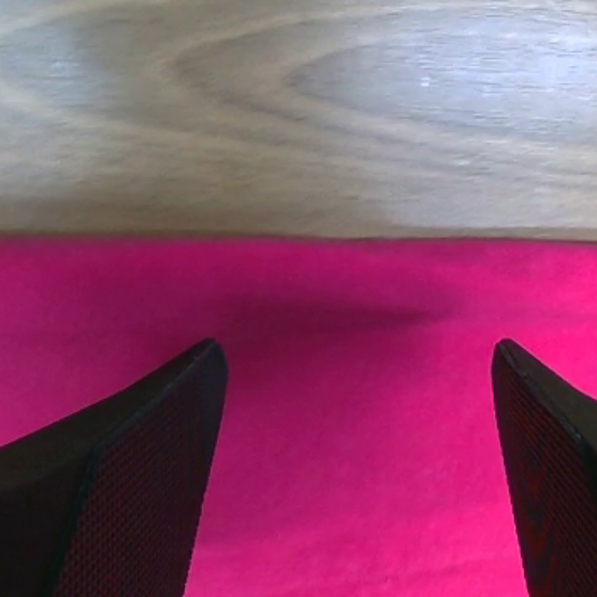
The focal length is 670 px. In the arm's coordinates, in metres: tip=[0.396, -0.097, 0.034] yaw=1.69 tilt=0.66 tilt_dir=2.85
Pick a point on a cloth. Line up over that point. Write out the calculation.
Cloth: at (362, 416)
Spot straight below the gripper: (339, 332)
Gap right in the image ≈ 0.006 m
Gap up in the image ≈ -0.024 m
Image right, in the arm's axes = (cos(yaw), sin(yaw)) = (cos(1.69), sin(1.69)) = (-0.119, 0.993)
Image up, in the arm's axes = (-sin(yaw), cos(yaw)) = (-0.993, -0.119)
Move = gap right × image right + gap up × image up = 0.006 × (-0.119, 0.993) + (-0.024) × (-0.993, -0.119) = (0.023, 0.009) m
New position = tip + move = (0.396, -0.097) + (0.023, 0.009) = (0.419, -0.088) m
Length of the move = √(0.023² + 0.009²) = 0.025 m
Already lined up (within 0.02 m)? 0.025 ≥ 0.02, so no
